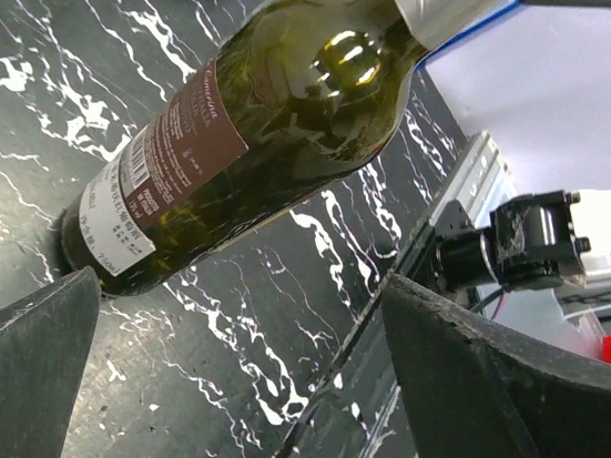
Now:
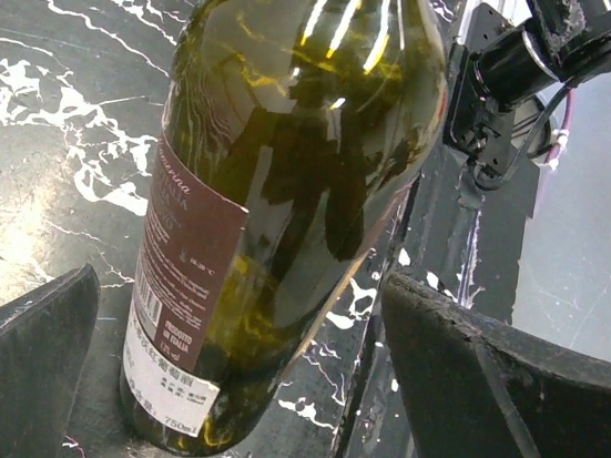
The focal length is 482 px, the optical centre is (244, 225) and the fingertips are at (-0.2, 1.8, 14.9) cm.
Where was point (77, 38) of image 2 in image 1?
[149, 101]
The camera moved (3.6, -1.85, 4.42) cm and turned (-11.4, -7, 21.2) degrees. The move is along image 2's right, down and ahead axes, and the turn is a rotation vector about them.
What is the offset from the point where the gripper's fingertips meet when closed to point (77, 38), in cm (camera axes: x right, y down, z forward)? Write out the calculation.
Same point in image 1: (149, 101)
Lens distortion: small
Corrected for the turn = (149, 101) rotated by (11.4, 7, -21.2) degrees = (146, 33)
Parallax in x = 146 - 77 = 69 px
Pixels from centre = 146 - 244 = -98 px
Depth = (focal length × move right - pixels from centre × move ahead) / parallax = (482 × 3.6 - (-98) × 4.42) / 69 = (1735.2 - (-433.16)) / 69 = 2168.36 / 69 = 31.4 cm
Right of the camera ≈ -11.0 cm
Down from the camera ≈ -12.3 cm
From the fingertips = (right, down, depth) - fingertips = (-11.0, -12.3, 31.4) - (-0.2, 1.8, 14.9) = (-10.8, -14.1, 16.5) cm
Would closing now pinch that exact spot? no
